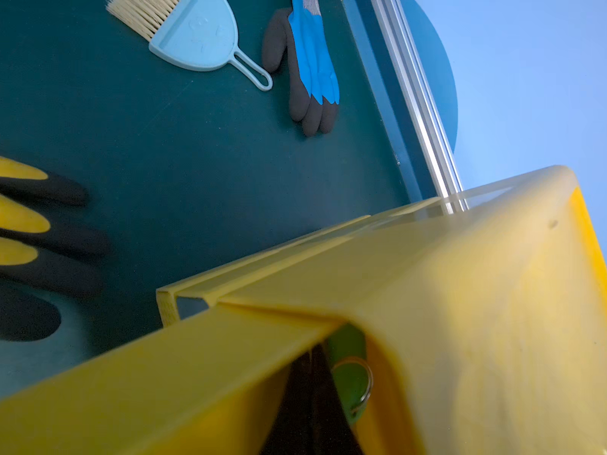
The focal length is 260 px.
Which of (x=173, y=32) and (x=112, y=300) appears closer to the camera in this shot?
(x=112, y=300)

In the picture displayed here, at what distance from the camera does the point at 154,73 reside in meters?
0.240

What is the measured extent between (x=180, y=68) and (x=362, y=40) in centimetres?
36.8

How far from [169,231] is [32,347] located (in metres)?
0.107

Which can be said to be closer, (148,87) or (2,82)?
(2,82)

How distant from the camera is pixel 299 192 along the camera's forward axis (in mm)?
328

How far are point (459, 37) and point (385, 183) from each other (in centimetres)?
23.0

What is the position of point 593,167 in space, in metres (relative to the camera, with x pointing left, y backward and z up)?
(-0.362, -0.320, 0.070)

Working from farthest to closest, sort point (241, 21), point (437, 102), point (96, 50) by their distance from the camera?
point (437, 102)
point (241, 21)
point (96, 50)

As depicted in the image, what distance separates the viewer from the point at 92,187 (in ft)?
0.645

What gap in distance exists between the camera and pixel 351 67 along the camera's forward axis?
456mm

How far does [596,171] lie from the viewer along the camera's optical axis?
32.0 cm

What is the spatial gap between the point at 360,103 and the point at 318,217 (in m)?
0.240

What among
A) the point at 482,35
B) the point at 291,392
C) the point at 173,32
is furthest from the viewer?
the point at 482,35

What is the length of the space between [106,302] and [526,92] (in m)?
0.528

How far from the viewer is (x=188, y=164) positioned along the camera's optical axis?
0.246 metres

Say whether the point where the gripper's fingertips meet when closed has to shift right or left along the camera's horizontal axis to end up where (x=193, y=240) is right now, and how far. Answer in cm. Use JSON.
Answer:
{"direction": "left", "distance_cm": 10.2}

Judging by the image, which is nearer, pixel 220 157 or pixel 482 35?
pixel 220 157

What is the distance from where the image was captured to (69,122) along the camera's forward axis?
195 mm

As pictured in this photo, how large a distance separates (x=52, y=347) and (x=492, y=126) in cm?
55.0

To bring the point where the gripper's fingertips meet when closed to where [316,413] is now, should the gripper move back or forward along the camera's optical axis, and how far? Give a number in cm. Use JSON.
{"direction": "back", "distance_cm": 2.9}

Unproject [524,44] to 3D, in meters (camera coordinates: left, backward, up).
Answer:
(-0.292, -0.331, 0.225)

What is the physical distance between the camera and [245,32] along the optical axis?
31.8 cm

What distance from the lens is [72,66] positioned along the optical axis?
201 mm

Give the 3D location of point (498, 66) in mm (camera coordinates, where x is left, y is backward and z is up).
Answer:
(-279, -360, 215)

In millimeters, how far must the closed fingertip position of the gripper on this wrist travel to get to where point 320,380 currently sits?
19

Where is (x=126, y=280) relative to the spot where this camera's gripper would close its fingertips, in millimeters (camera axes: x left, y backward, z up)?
(138, -103, 9)
